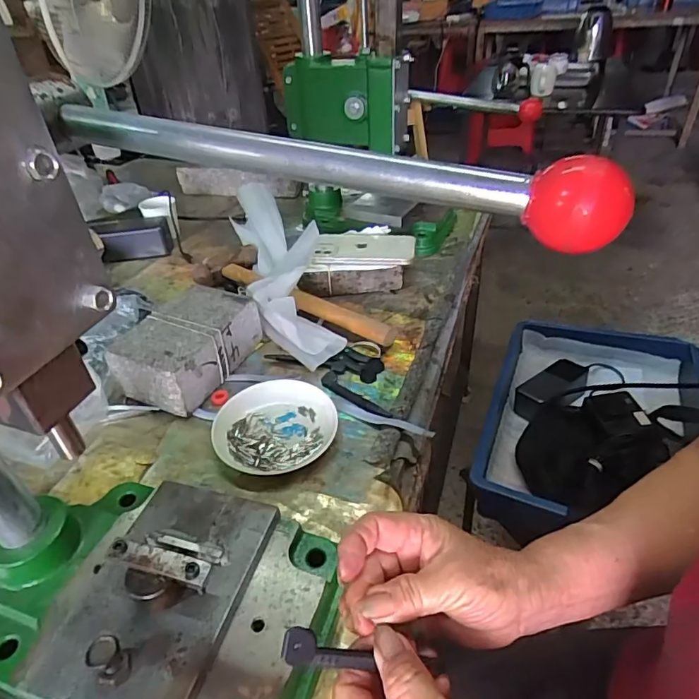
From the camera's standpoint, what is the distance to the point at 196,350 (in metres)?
0.509

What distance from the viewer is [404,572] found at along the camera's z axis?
292 millimetres

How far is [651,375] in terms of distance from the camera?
832mm

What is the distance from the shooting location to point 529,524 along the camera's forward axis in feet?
2.087

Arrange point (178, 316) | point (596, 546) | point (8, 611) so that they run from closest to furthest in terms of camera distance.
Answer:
1. point (596, 546)
2. point (8, 611)
3. point (178, 316)

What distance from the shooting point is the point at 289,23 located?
2.384 meters

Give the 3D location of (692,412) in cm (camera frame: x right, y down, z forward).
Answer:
(48.4, 8.9, 69.7)

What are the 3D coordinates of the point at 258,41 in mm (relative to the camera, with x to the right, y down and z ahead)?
(-409, -1378, 2213)

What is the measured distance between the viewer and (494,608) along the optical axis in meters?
0.270

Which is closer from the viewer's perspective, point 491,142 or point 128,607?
point 128,607

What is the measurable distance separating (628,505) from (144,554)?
0.318m

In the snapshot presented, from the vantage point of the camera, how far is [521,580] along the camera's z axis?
281 millimetres

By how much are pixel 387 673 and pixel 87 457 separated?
366 millimetres

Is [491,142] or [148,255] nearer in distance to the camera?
[148,255]

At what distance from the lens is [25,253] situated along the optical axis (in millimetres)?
180

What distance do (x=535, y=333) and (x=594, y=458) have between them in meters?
0.301

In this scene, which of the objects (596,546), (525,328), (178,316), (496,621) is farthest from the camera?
(525,328)

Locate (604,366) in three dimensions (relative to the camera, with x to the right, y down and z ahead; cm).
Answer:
(43.8, 2.9, 85.2)

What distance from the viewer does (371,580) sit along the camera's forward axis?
284mm

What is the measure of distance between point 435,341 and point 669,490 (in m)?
0.297

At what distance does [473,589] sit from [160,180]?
46.63 inches

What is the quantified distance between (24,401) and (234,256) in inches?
21.98

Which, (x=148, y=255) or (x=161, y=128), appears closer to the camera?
(x=161, y=128)
